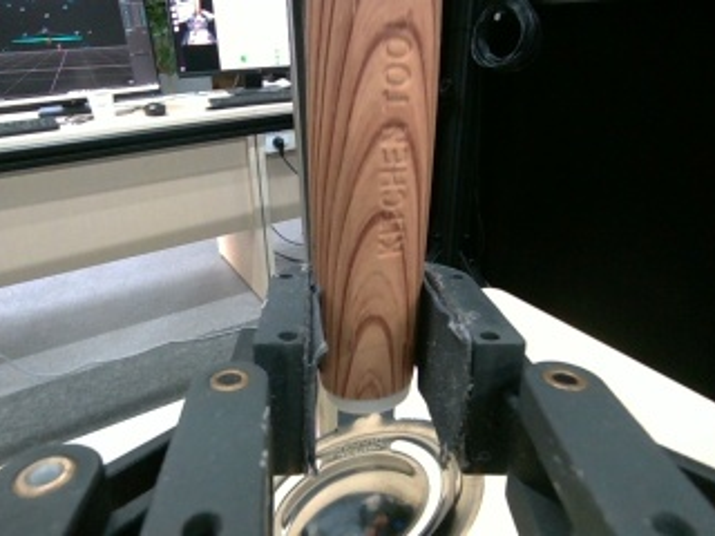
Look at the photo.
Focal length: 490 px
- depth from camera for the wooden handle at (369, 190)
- Close to 9.2 centimetres.
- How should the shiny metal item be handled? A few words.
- Gently, to avoid scratching it
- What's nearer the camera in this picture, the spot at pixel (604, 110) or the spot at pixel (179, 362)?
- The spot at pixel (604, 110).
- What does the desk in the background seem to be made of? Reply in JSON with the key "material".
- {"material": "wood or laminate"}
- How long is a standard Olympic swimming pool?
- A standard Olympic swimming pool is 50 metres long.
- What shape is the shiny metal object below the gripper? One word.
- Round
